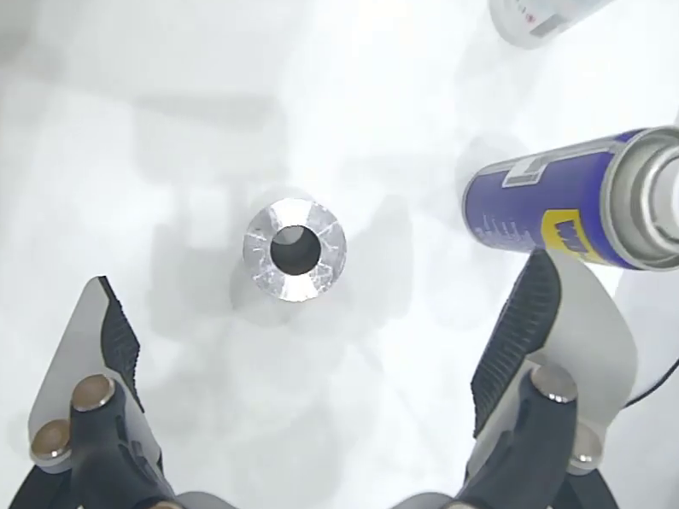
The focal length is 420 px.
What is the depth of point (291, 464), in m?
0.212
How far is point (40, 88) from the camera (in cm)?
18.2
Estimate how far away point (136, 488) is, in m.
0.064
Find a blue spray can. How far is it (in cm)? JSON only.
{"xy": [639, 199], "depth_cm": 11.4}
